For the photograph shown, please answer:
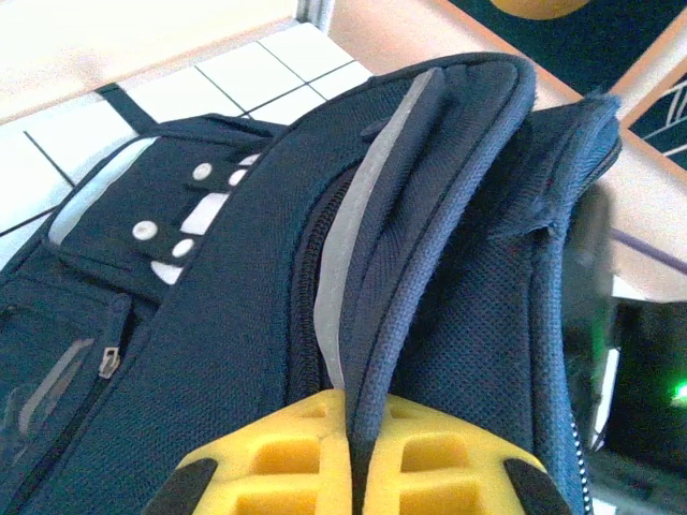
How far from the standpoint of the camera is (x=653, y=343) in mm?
160

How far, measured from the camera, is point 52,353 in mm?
296

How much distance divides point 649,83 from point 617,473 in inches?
17.39

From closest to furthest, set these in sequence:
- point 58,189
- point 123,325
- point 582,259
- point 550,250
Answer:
point 550,250
point 582,259
point 123,325
point 58,189

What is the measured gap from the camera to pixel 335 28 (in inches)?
25.66

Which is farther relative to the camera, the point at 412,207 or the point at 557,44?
the point at 557,44

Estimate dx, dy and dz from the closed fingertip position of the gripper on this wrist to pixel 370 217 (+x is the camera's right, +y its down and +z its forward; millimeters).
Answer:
(5, -44, 2)

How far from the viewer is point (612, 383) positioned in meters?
0.162

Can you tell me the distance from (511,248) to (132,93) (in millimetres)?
504

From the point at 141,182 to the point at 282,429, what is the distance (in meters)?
0.348

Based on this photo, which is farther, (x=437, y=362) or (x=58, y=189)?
(x=58, y=189)

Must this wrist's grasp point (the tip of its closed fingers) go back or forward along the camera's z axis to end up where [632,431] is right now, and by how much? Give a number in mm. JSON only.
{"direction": "forward", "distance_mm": 54}

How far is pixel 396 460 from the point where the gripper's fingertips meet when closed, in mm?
30

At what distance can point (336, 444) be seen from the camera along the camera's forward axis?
0.068 meters

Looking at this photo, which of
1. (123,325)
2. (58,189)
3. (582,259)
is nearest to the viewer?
(582,259)

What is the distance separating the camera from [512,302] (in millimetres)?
81

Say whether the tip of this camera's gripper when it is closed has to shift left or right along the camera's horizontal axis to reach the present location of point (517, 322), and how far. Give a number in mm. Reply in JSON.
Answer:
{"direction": "right", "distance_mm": 31}

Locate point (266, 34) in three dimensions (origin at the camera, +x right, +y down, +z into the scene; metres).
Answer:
(-0.102, -0.308, 0.577)

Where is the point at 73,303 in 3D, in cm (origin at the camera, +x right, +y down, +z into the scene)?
(-20.0, 3.2, 31.4)

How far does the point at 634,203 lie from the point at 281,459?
1.854ft

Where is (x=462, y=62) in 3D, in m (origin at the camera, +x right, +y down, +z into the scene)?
(0.034, -0.056, 0.119)

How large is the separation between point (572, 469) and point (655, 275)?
566 millimetres

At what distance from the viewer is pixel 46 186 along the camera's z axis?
1.286 feet

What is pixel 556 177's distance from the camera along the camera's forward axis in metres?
0.084

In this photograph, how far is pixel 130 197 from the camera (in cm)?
35.7

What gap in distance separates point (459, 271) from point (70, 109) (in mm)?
494
